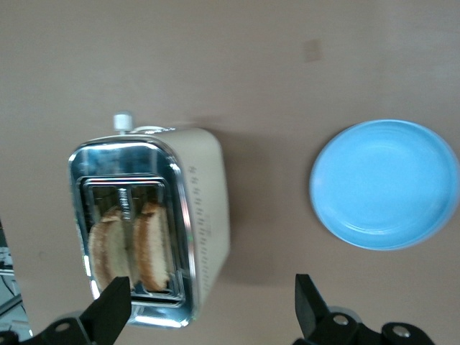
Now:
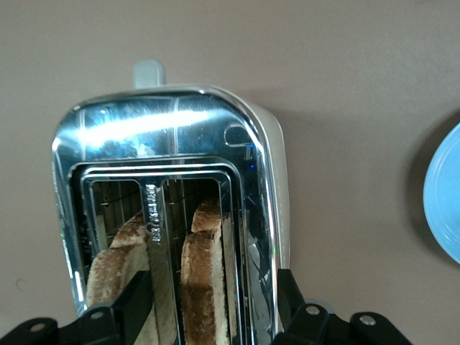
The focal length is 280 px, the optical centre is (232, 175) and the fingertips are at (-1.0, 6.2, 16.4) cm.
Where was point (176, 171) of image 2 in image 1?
[135, 181]
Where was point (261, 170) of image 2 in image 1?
[179, 181]
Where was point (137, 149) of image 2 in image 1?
[114, 170]
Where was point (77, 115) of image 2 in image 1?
[82, 150]
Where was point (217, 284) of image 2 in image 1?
[154, 239]
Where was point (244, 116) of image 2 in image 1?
[168, 154]
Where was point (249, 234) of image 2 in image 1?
[173, 215]
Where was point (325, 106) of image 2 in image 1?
[250, 128]
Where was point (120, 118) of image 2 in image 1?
[104, 153]
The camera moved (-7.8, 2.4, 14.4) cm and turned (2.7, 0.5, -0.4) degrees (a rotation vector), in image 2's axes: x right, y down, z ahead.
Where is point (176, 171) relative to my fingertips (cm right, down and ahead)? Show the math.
Same point in image 1: (135, 181)
Lens distortion: small
Without the rotation = (135, 181) rotated by (-2.7, -0.5, 0.4) degrees = (132, 194)
Shift in x = 132 - 176 = -44 px
Pixels from centre = 132 - 232 = -100 px
Depth = (focal length × move right - pixels from centre × move ahead) / shift = (280 × (-7.8) - (-100) × 14.4) / (-44) = (-2184 - (-1440)) / (-44) = -744 / (-44) = 16.9 cm
Right of the camera = (x - centre x) × depth / focal length = (176 - 232) × 16.9 / 280 = -3.4 cm
Down from the camera = (y - centre y) × depth / focal length = (171 - 175) × 16.9 / 280 = -0.2 cm
Offset = (right, down, depth) - fingertips = (-3.4, -0.2, 16.9) - (-1.0, 6.2, 16.4) = (-2.4, -6.4, 0.5) cm
Would the fingertips close on that exact spot? no
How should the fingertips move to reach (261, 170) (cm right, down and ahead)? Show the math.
Same point in image 1: (179, 181)
Lens distortion: small
Without the rotation = (179, 181) rotated by (-2.7, -0.5, 0.4) degrees = (176, 194)
Shift in x = 176 - 261 = -85 px
Pixels from centre = 176 - 232 = -56 px
Depth = (focal length × move right - pixels from centre × move ahead) / shift = (280 × (-7.8) - (-56) × 14.4) / (-85) = (-2184 - (-806.4)) / (-85) = -1377.6 / (-85) = 16.2 cm
Right of the camera = (x - centre x) × depth / focal length = (261 - 232) × 16.2 / 280 = 1.7 cm
Down from the camera = (y - centre y) × depth / focal length = (170 - 175) × 16.2 / 280 = -0.3 cm
Offset = (right, down, depth) - fingertips = (1.7, -0.3, 16.2) - (-1.0, 6.2, 16.4) = (2.7, -6.5, -0.2) cm
Would the fingertips close on that exact spot? no
